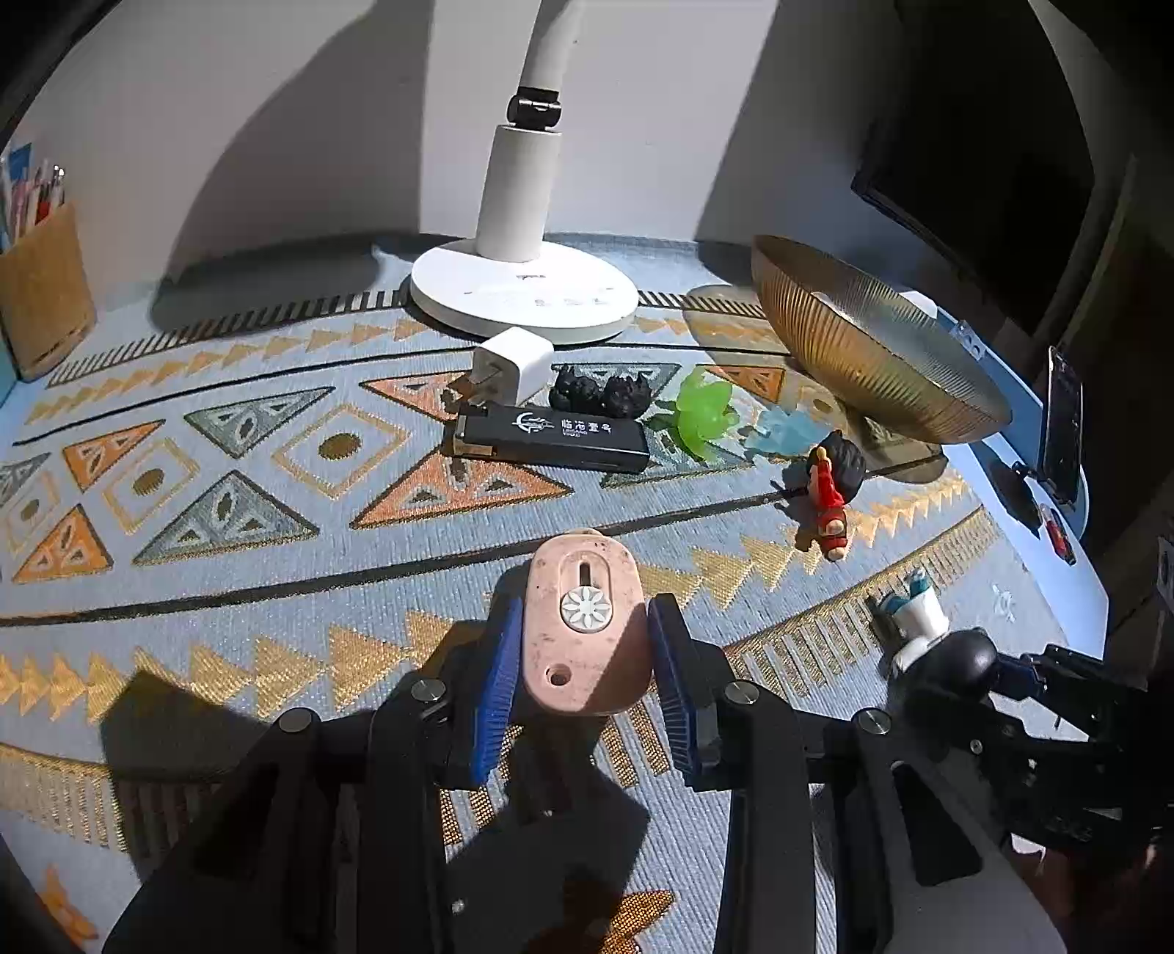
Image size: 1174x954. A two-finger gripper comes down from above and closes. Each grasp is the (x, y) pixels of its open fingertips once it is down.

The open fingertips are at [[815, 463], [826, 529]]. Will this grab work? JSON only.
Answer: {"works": false, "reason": "too_narrow"}

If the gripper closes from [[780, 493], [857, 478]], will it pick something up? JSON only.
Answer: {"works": true}

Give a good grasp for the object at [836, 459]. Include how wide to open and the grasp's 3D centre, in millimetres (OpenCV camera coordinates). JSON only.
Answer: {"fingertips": [[772, 460], [871, 514]], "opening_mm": 65, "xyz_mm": [124, -1, 207]}

